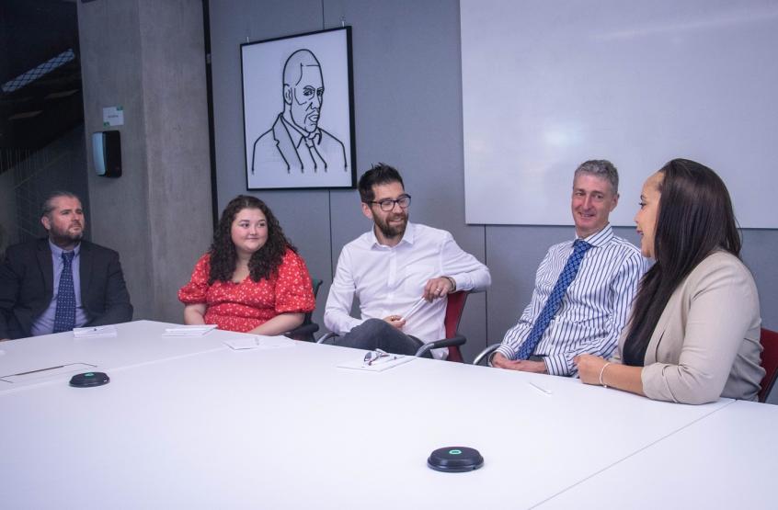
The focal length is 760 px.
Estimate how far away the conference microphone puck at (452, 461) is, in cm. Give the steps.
Opposite edges: (426, 460), (483, 460)
Actual size ≈ 11.4 cm
Size in the image = 483 - 426 = 57 px
Depth = focal length * actual size / size in the image = 760 * 11.4 / 57 = 152.0 cm
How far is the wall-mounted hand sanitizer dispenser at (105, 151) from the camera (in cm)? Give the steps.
Opposite edges: (105, 130), (108, 178)
Actual size ≈ 35.5 cm
Size in the image = sqrt((108 - 105)^2 + (178 - 130)^2) = 48 px
Depth = focal length * actual size / size in the image = 760 * 35.5 / 48 = 562.1 cm
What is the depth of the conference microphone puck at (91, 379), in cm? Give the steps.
Opposite edges: (69, 381), (110, 378)
Actual size ≈ 12.9 cm
Size in the image = sqrt((110 - 69)^2 + (381 - 378)^2) = 41 px
Depth = focal length * actual size / size in the image = 760 * 12.9 / 41 = 239.1 cm
